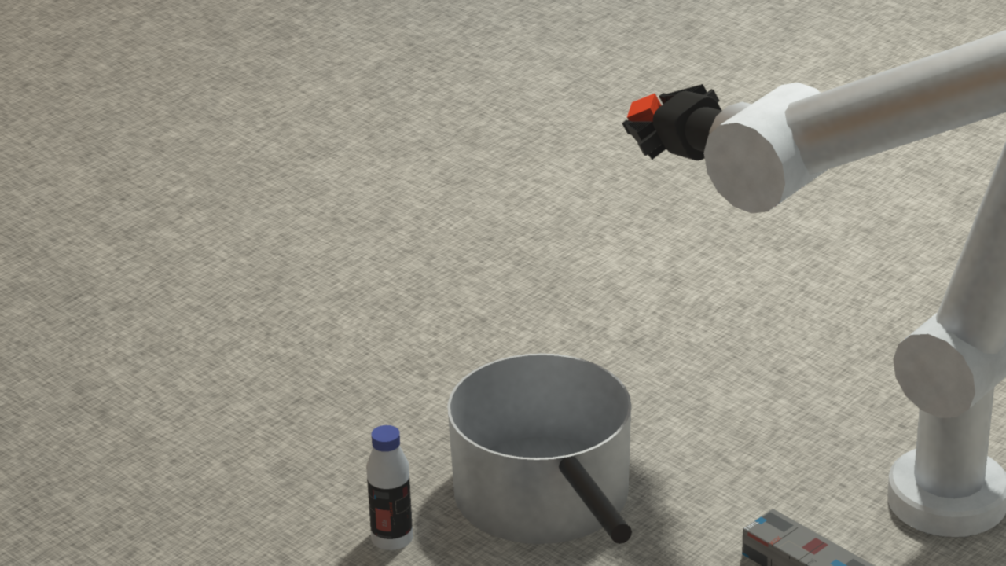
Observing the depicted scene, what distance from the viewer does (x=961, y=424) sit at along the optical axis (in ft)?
8.293

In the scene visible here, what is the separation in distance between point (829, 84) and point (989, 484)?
3.295 ft

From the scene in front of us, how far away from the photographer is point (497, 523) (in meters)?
2.589

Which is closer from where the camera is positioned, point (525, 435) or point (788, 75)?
point (525, 435)

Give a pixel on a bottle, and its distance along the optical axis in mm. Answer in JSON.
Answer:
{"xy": [389, 490], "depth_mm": 2543}

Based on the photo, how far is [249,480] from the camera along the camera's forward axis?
269.7 cm

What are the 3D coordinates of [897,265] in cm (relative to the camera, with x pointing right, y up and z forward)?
(50.0, 2.2, 304.6)

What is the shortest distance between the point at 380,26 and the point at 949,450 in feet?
4.644

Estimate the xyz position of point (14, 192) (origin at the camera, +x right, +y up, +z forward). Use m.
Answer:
(-0.664, 0.122, 3.260)

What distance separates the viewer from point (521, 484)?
254.5 cm

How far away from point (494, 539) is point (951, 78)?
0.713m

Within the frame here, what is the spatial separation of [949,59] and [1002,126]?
1.082 metres

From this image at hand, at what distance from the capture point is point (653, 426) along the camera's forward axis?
2765 mm

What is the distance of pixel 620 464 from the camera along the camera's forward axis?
2.593 meters

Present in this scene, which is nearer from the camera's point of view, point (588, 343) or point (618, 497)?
point (618, 497)

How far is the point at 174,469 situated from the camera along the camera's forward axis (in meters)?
2.719

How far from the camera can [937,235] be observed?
3105 mm

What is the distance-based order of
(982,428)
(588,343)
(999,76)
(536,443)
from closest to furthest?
1. (999,76)
2. (982,428)
3. (536,443)
4. (588,343)
